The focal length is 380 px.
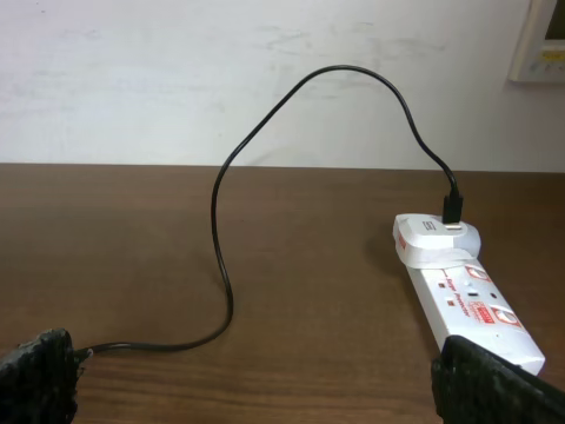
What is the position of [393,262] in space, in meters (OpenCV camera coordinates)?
(0.118, 0.053, 0.414)

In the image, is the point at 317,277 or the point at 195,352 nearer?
the point at 195,352

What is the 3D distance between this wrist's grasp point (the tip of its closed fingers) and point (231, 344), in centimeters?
22.9

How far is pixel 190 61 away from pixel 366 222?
33.6cm

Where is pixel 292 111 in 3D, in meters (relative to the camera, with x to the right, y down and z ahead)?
(0.014, -0.153, 0.583)

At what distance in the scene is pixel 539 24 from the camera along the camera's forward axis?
1.699ft

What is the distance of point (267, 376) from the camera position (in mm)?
284

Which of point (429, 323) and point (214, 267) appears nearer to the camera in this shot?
point (429, 323)

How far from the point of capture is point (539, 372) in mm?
299

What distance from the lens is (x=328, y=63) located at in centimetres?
54.9

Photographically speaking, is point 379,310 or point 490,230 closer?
point 379,310

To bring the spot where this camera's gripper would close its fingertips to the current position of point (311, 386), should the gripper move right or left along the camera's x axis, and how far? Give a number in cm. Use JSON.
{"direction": "right", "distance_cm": 2.7}

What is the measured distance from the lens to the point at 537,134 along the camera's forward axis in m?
0.609

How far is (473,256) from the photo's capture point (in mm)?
365

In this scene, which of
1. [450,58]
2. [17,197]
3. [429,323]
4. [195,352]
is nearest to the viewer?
[195,352]

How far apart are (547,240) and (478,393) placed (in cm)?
46.7

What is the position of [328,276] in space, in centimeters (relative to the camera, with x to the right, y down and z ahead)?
(4.6, 6.5, 39.0)

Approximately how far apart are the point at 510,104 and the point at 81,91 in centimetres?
64.3

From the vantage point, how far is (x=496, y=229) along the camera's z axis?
1.580ft

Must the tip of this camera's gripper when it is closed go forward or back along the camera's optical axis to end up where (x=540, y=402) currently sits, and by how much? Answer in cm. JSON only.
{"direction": "back", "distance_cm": 3.0}

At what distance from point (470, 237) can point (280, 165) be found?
33.3cm

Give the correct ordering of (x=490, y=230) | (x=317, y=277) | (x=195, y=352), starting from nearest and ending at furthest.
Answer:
(x=195, y=352), (x=317, y=277), (x=490, y=230)

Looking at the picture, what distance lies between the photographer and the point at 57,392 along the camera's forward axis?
0.275 ft

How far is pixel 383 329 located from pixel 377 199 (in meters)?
0.243

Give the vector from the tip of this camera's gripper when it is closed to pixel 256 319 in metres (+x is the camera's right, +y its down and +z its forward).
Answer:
(-0.017, 0.059, 0.239)

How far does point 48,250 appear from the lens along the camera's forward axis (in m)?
0.409

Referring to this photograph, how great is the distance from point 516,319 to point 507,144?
0.396 meters
